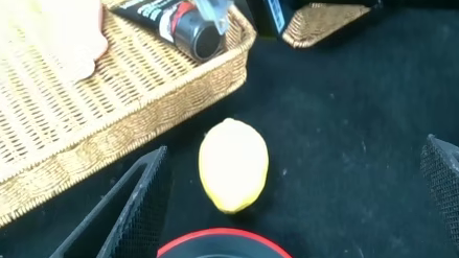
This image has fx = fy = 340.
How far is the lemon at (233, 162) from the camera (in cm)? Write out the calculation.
True size: about 8.4 cm
Opposite edges: (233, 119), (233, 212)
Apparent size = 212 - 119 = 93 px
Depth = focal length * true size / apparent size = 340 * 8.4 / 93 = 30.7 cm
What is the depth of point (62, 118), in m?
0.33
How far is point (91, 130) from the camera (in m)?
0.27
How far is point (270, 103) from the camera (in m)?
0.39
